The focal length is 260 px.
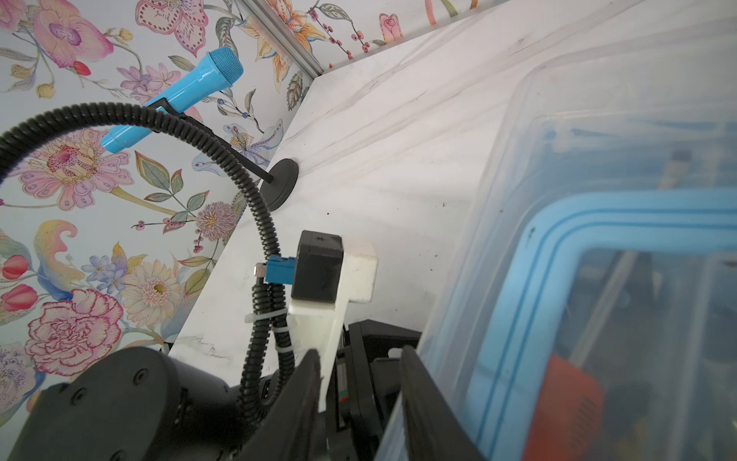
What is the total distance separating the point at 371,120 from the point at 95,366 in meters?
0.399

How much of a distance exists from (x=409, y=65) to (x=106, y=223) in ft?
2.075

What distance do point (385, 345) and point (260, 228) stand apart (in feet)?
0.387

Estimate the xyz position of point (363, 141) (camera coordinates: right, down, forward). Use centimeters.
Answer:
(0.7, -11.4, 41.3)

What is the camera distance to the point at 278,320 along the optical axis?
0.153 meters

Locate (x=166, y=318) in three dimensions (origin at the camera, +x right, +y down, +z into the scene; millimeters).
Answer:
(-446, 219, 599)

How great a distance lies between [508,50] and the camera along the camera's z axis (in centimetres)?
30.0

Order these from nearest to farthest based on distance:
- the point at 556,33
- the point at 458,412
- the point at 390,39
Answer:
the point at 458,412, the point at 556,33, the point at 390,39

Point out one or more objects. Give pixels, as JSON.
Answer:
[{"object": "orange tool handle", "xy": [566, 402]}, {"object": "blue handle", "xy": [559, 223]}]

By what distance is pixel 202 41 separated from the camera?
55.5 centimetres

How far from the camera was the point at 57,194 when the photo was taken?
456 mm

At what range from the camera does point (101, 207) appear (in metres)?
0.496

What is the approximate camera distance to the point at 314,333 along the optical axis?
0.152 meters

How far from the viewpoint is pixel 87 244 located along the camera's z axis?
49.2 centimetres

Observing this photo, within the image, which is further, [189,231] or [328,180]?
[189,231]

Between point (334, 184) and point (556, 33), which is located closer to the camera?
point (556, 33)

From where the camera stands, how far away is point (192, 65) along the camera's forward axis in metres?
0.551

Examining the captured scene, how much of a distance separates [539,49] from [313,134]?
0.392 m
